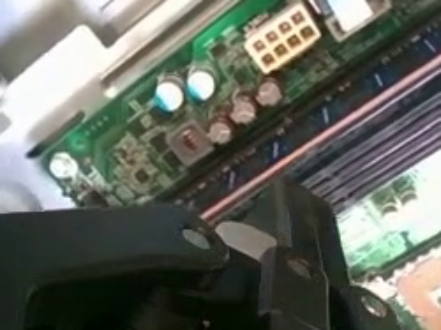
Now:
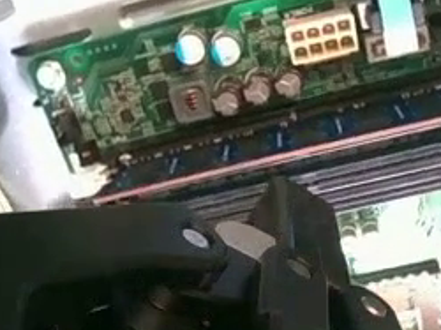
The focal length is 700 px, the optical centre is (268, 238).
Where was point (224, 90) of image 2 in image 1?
[214, 121]
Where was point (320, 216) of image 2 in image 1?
[319, 212]
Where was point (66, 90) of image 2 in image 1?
[81, 173]
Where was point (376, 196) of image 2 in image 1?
[401, 164]
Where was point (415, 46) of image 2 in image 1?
[369, 11]
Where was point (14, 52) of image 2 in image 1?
[29, 155]
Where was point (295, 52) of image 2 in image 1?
[263, 61]
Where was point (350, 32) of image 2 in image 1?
[306, 22]
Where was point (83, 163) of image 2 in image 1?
hidden
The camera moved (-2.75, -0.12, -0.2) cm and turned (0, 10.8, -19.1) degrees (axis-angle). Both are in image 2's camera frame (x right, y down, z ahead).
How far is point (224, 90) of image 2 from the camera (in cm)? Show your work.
Same point in image 1: (214, 121)
Lens distortion: small
With the camera's turn undone = (214, 121) rotated by (0, -10.8, 19.1) degrees = (123, 84)
Disparity in x = 123 - 224 = -101 px
Pixels from centre = 123 - 268 = -145 px
Depth = (focal length × move right - pixels from centre × move ahead) / disparity = (700 × (-2.75) - (-145) × (-0.2)) / (-101) = (-1925 - 29) / (-101) = -1954 / (-101) = 19.3 cm
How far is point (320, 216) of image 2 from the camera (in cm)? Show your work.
Same point in image 1: (319, 212)
Lens distortion: small
With the camera's turn undone = (319, 212) rotated by (0, -10.8, 19.1) degrees = (195, 208)
Disparity in x = 195 - 320 = -125 px
Pixels from centre = 195 - 268 = -73 px
Depth = (focal length × move right - pixels from centre × move ahead) / disparity = (700 × (-2.75) - (-73) × (-0.2)) / (-125) = (-1925 - 14.6) / (-125) = -1939.6 / (-125) = 15.5 cm
